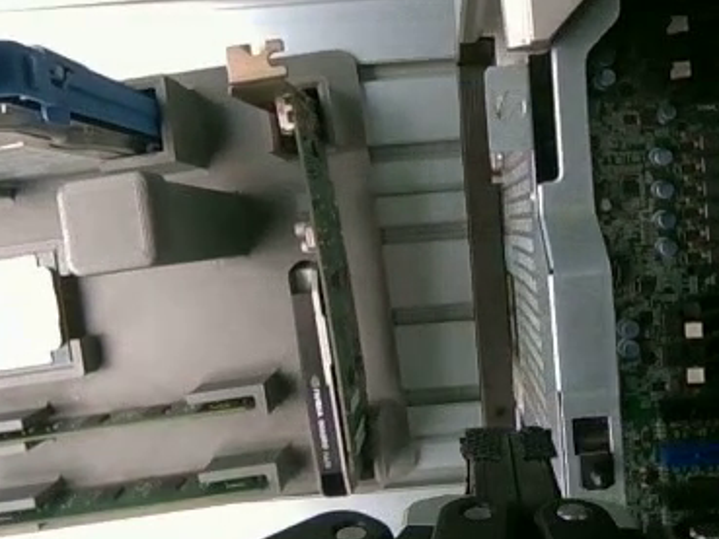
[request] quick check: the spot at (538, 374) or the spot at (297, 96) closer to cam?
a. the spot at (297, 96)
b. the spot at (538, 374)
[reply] b
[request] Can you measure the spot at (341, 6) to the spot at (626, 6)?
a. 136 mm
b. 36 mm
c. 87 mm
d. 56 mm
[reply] a
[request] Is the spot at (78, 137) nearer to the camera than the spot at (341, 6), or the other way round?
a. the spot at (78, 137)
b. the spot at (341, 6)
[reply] a
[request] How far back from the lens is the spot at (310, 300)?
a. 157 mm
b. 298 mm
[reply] b
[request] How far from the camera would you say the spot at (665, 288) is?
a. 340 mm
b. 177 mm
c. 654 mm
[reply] a
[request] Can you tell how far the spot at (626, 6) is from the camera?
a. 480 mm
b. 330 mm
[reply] b
